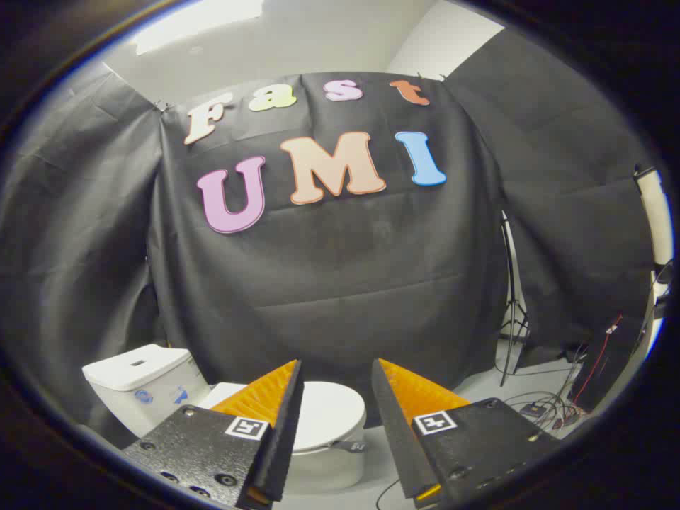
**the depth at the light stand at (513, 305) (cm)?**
Somewhere near 83.6 cm.

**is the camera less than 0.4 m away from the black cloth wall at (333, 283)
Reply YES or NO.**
NO

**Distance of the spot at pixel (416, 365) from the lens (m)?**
Its depth is about 0.692 m.

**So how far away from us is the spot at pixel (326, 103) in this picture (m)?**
0.821 m from the camera.

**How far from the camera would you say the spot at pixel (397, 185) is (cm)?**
Approximately 78.0 cm.

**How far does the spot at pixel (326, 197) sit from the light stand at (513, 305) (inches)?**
approx 40.2 in

